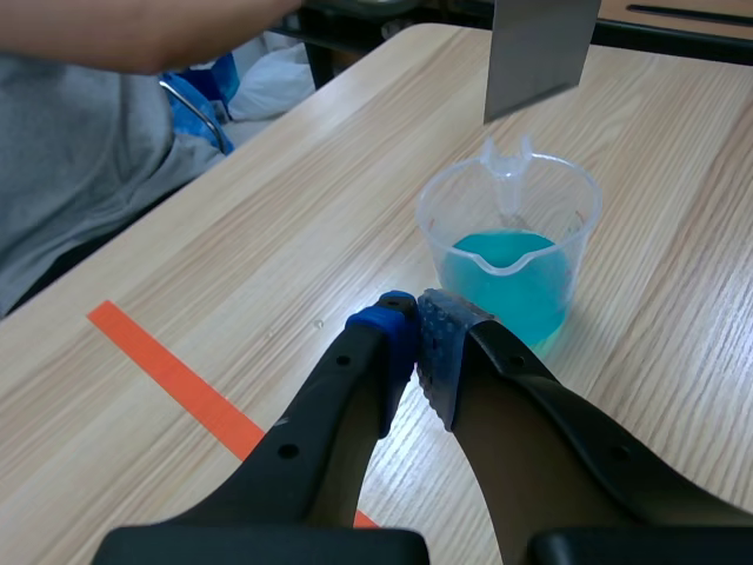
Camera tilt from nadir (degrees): 42
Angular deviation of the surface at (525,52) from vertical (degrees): 4
